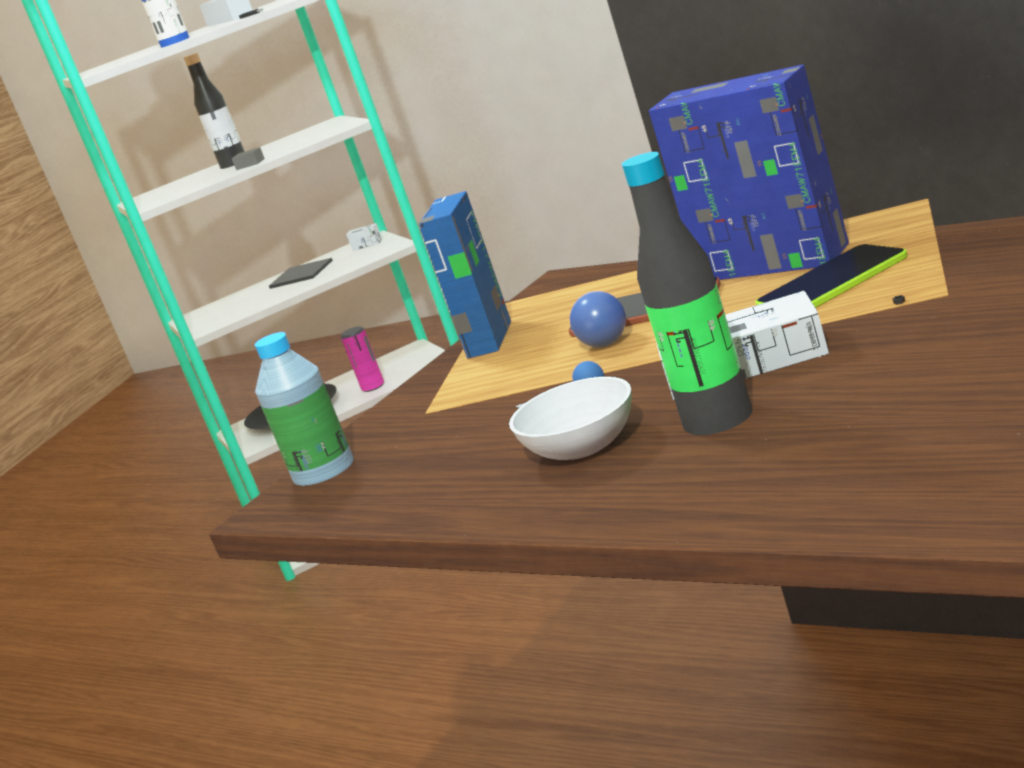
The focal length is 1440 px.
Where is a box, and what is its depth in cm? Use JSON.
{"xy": [752, 173], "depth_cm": 145.1}
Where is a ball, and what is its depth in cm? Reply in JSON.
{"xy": [597, 319], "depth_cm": 142.0}
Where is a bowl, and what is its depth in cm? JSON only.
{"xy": [571, 414], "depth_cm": 127.7}
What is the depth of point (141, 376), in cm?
490.6
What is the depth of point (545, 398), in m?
1.28
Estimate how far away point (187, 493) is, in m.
3.69
